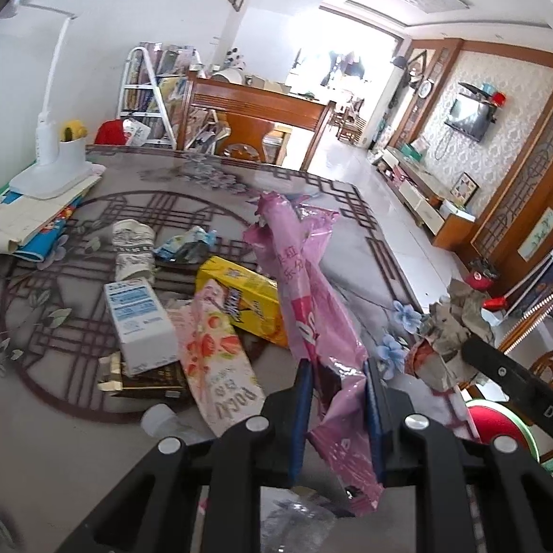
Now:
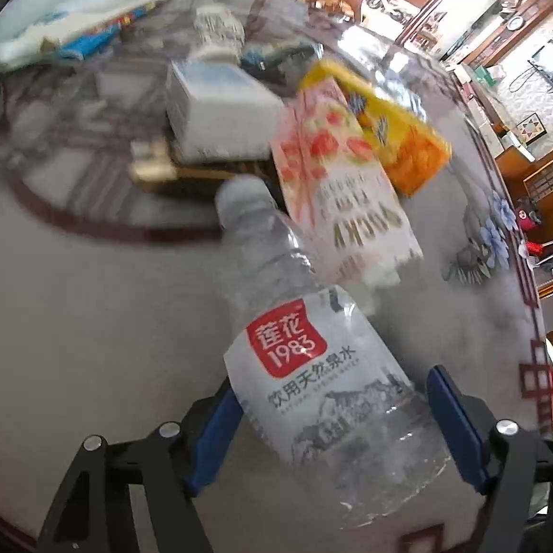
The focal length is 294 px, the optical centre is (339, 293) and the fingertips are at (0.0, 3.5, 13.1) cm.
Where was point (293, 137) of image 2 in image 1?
[194, 336]
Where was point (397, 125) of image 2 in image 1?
[267, 304]
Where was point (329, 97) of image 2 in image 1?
[209, 302]
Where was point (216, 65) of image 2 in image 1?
[135, 285]
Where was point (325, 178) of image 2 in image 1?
[208, 374]
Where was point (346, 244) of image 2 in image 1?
[223, 418]
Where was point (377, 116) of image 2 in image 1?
[252, 301]
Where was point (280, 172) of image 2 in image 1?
[186, 369]
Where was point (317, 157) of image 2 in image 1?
[204, 356]
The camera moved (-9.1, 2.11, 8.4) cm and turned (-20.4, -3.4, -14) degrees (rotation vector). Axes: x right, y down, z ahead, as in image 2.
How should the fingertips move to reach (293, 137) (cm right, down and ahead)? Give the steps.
Match in image 1: (194, 336)
Lens distortion: too large to triangulate
Depth by eye: about 17.0 cm
Right of the camera: about -3.0 cm
Down from the camera: about -10.1 cm
Offset = (right, down, depth) - fingertips = (-3.0, -10.1, 17.0) - (0.0, 3.5, 13.1) = (-3.0, -13.6, 3.9) cm
Between the fingers? no
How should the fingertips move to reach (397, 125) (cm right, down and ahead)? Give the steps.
Match in image 1: (267, 304)
Lens distortion: too large to triangulate
Depth by eye: about 19.7 cm
Right of the camera: about 4.5 cm
Down from the camera: about -13.0 cm
Offset = (right, down, depth) - fingertips = (4.5, -13.0, 19.7) - (0.0, 3.5, 13.1) = (4.5, -16.5, 6.6) cm
Between the fingers? no
